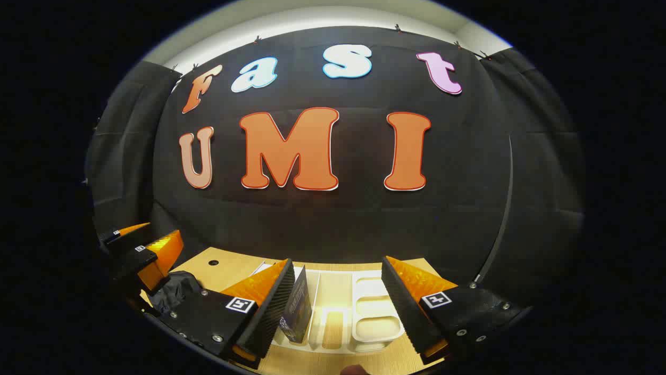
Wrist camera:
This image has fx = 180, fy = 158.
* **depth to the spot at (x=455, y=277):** 585 millimetres
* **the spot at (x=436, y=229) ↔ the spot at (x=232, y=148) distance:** 877 millimetres
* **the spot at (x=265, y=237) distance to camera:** 644 millimetres
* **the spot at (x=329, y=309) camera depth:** 374 millimetres
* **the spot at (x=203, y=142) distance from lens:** 560 millimetres
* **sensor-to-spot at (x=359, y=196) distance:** 561 millimetres
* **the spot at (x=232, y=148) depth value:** 555 millimetres
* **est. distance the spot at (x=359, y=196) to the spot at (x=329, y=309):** 424 millimetres
